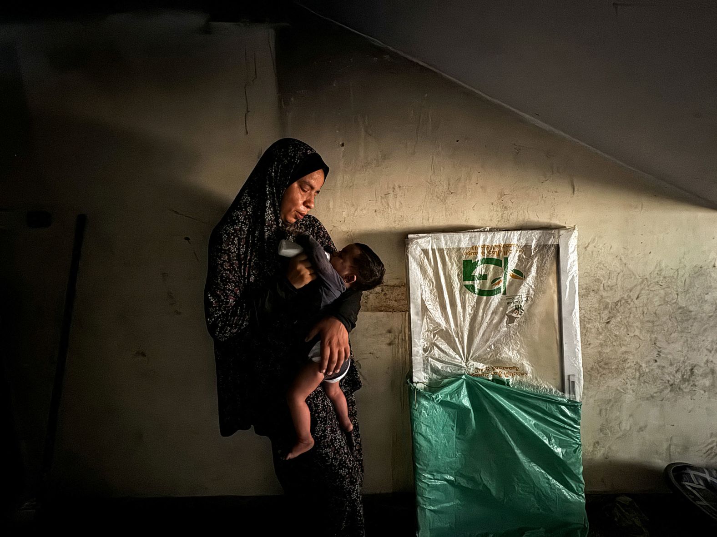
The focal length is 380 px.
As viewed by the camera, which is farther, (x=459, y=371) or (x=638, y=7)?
(x=459, y=371)

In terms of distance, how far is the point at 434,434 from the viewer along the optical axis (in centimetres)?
141

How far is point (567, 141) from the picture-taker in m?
1.44

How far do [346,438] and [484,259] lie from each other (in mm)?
832

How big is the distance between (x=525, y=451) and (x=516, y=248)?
75 cm

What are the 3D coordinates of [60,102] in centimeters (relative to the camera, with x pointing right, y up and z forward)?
(-115, 64, 146)

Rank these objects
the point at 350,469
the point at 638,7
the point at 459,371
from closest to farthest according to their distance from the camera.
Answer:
the point at 638,7
the point at 350,469
the point at 459,371

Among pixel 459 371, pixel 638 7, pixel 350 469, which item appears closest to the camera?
pixel 638 7

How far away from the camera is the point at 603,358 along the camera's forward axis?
4.91 ft

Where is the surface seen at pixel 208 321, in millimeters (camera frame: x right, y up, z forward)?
(-432, -152, 1088)

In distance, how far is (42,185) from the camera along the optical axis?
149 cm

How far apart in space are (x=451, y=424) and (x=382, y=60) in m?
1.40

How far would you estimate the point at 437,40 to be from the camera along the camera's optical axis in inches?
50.1

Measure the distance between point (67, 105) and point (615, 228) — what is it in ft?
7.12

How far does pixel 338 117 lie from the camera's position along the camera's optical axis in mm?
1449

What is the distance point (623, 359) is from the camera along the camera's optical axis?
1495 millimetres

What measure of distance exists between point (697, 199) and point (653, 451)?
3.31 ft

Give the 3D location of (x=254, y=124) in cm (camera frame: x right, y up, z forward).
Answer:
(-40, 56, 146)

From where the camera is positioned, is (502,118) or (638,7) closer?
(638,7)

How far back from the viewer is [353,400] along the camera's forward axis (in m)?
1.40

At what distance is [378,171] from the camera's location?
146 centimetres

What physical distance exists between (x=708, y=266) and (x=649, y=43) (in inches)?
39.5

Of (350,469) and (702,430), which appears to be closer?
(350,469)
